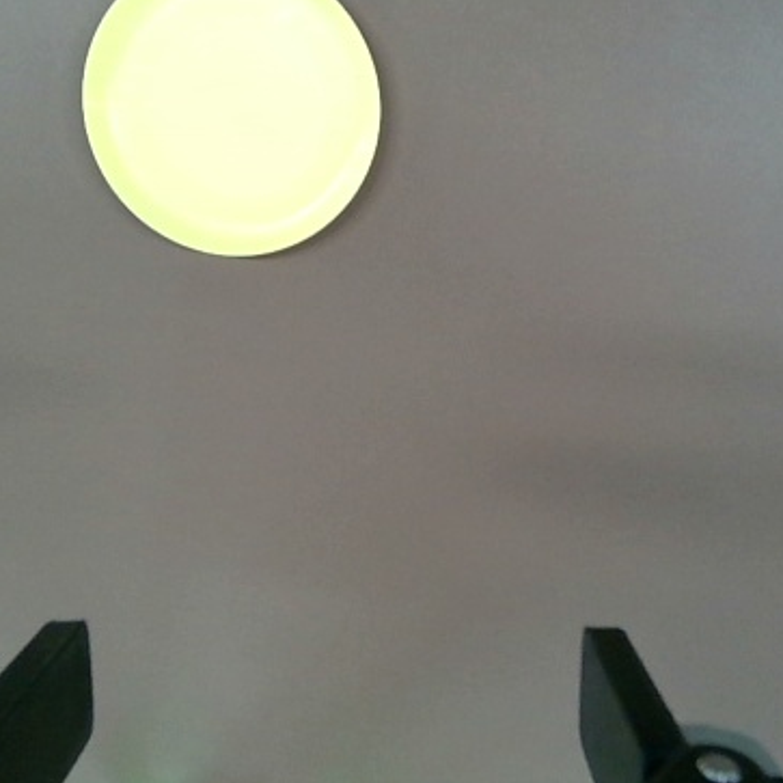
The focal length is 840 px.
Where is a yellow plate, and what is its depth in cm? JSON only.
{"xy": [229, 72], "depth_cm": 53.0}
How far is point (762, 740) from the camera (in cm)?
67.6
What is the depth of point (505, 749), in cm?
67.4
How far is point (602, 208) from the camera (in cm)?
55.9
